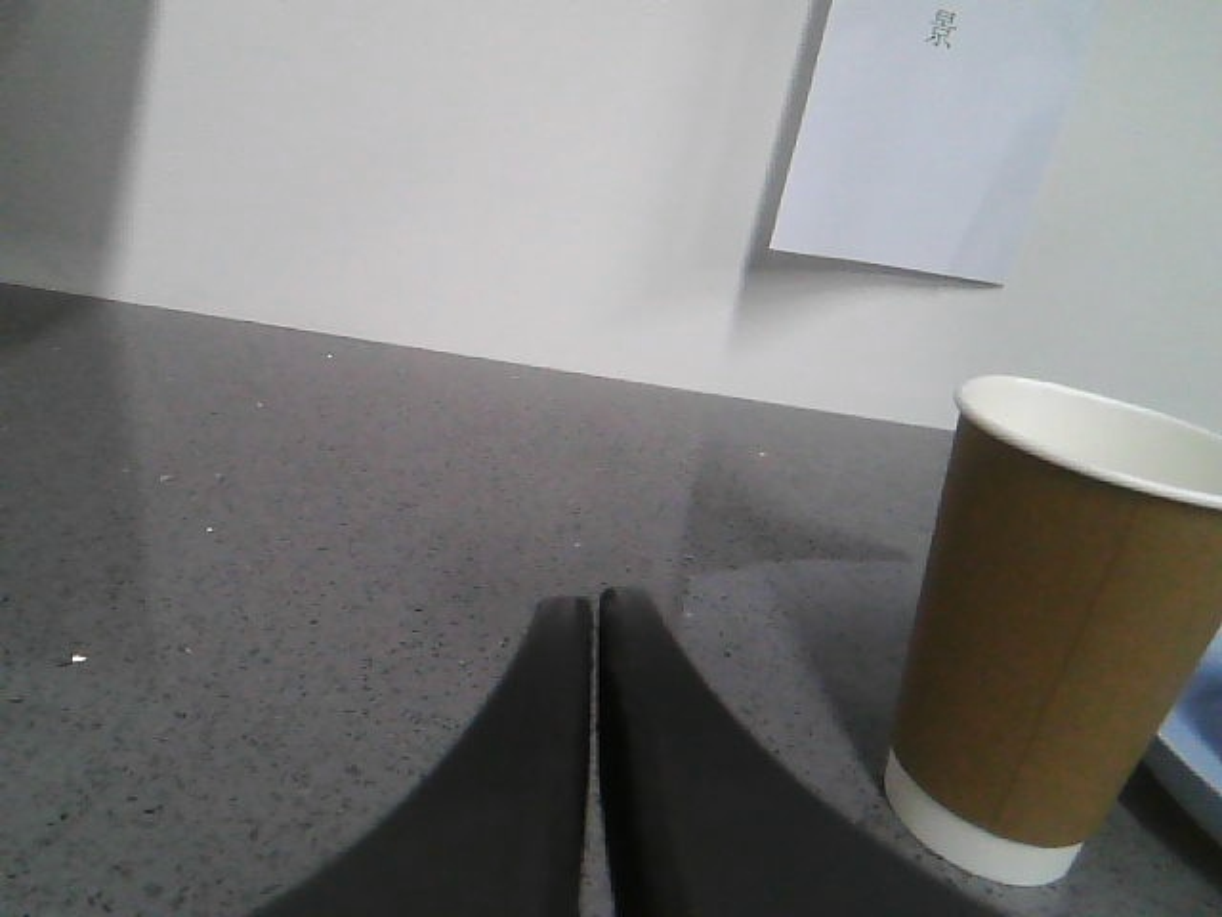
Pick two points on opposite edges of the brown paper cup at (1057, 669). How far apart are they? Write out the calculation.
Physical size ~ 14.3 cm
Endpoints: (1016, 882), (1111, 400)
Apparent size = sqrt((1111 - 1016)**2 + (882 - 400)**2) = 491 px
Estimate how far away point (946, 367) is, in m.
0.699
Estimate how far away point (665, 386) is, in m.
0.684
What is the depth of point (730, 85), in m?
0.620
